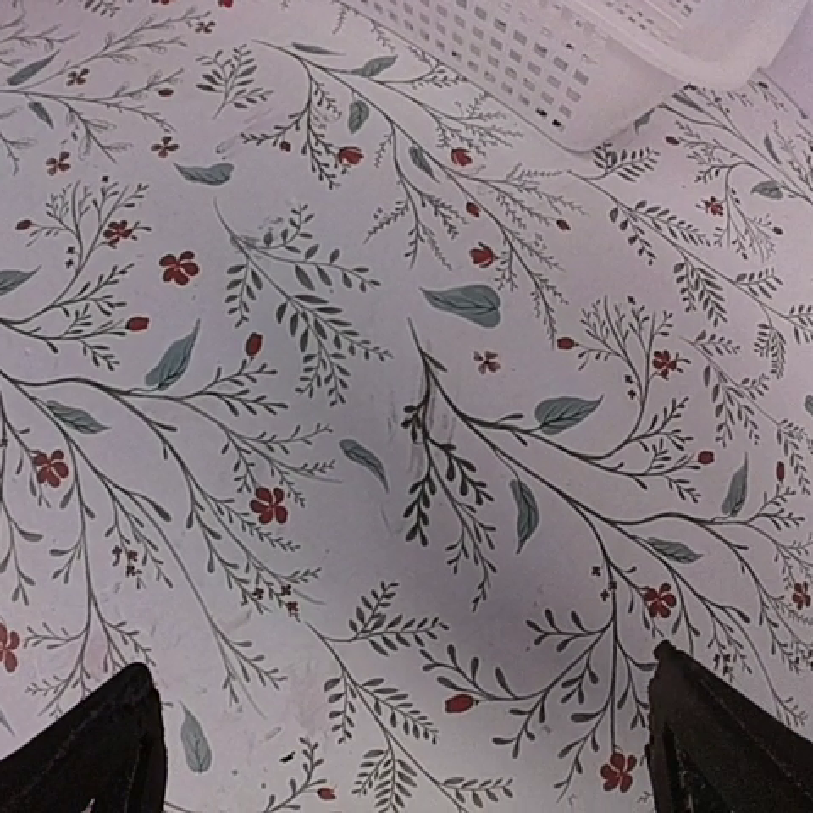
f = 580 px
<question>Teleop question: on the wrist feed, do I drive up or down to aim at the white perforated plastic basket at pixel (578, 66)? Tell me briefly.</question>
<answer>Shift up.</answer>
<question>Ignoring left-right and up-down, how far ahead of the fingers along the tool axis is the white perforated plastic basket at pixel (578, 66)? Tell me briefly.</question>
<answer>Something like 17.9 cm.</answer>
<question>Is the white perforated plastic basket at pixel (578, 66) left or right of the robot hand? Tell me briefly.</question>
<answer>Should be right.</answer>
